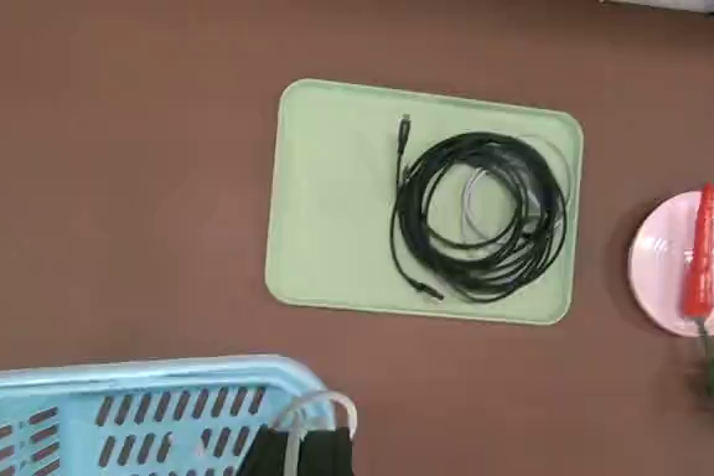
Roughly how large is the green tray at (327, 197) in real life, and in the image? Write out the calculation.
Actual size ≈ 38.2 cm
Edges: (272, 190), (578, 215)
Size in pixels = √((578 - 272)² + (215 - 190)²) = 307 px
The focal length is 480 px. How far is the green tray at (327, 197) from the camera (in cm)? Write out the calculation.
Distance from the camera = focal length · actual size / size in pixels = 480 · 38.2 / 307 = 59.7 cm
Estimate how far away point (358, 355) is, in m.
0.576
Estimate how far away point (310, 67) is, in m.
0.569
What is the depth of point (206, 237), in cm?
55.8
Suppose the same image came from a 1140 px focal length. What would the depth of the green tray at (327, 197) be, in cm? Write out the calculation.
Distance from the camera = focal length · actual size / size in pixels = 1140 · 38.2 / 307 = 141.9 cm
